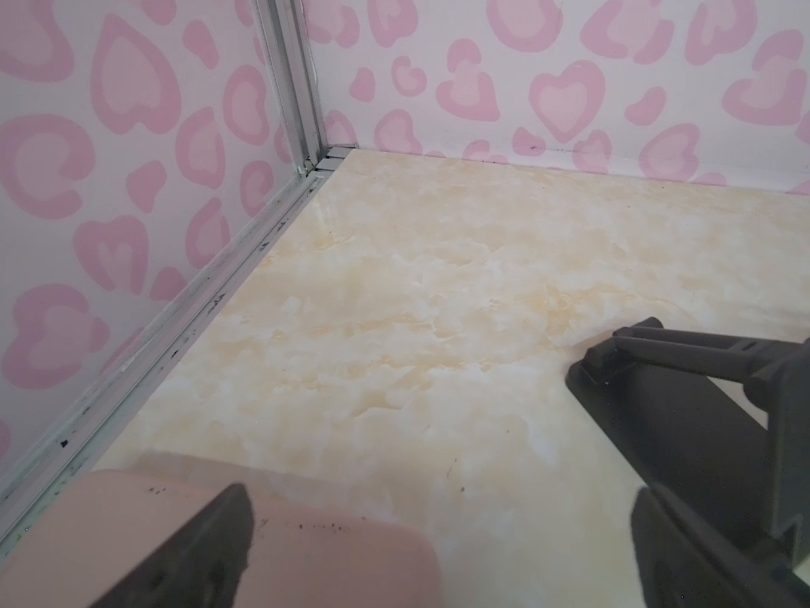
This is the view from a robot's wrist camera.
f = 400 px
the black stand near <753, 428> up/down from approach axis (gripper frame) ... down: 7.3cm
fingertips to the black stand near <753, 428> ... 20.4cm
